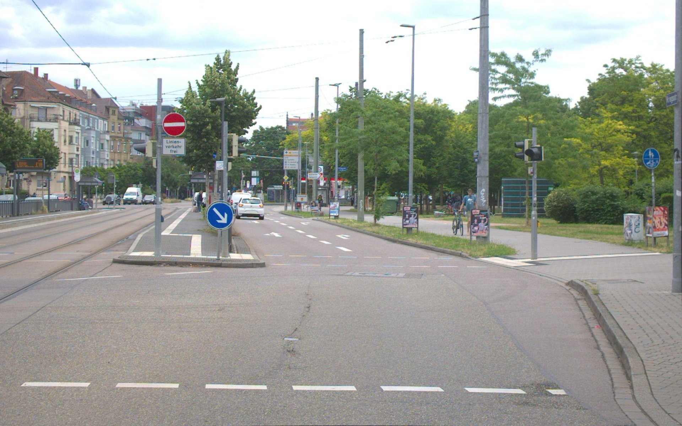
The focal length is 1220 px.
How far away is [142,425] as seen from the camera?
26.4ft

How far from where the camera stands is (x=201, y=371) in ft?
35.2

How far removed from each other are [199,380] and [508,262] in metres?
22.1

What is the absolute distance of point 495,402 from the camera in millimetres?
9455

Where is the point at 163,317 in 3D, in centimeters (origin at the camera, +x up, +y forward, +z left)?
(-137, 1534, 220)

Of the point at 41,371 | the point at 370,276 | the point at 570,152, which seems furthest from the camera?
the point at 570,152

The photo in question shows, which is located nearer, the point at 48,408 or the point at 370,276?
the point at 48,408

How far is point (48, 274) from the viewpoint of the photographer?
23642mm

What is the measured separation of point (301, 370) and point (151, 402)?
234 centimetres

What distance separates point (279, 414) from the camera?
868 cm

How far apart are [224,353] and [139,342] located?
140 cm

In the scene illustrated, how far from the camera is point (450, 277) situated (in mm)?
26223

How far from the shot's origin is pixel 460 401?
9.32 metres

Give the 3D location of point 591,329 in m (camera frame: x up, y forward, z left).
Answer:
(-1.51, 15.30, -3.17)

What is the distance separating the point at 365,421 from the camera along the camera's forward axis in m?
8.46

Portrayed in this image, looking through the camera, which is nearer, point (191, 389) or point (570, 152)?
point (191, 389)

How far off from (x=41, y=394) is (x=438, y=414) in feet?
9.83

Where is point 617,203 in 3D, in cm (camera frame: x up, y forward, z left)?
(26, 6528, -1496)

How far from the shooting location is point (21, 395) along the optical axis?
917 cm

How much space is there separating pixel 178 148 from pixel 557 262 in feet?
33.0

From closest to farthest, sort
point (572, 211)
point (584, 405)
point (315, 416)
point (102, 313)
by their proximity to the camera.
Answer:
point (315, 416)
point (584, 405)
point (102, 313)
point (572, 211)

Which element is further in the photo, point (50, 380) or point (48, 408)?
point (50, 380)

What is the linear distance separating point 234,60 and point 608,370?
113 feet
